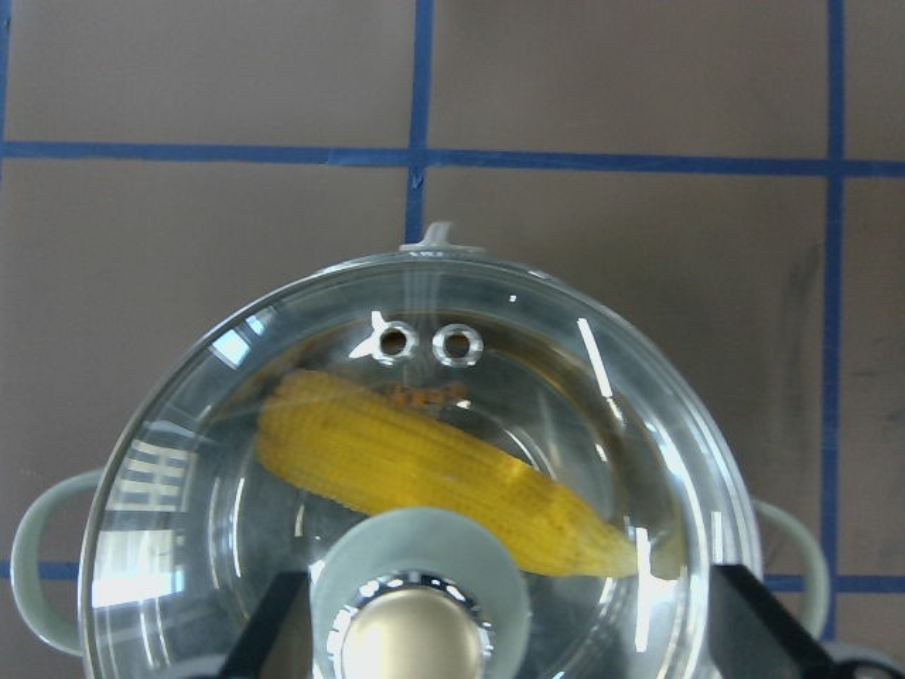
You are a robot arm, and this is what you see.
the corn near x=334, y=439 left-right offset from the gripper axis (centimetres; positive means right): -6.3
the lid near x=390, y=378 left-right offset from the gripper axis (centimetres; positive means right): -4.0
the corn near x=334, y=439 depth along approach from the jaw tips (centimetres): 11.2
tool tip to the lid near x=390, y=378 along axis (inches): 4.7
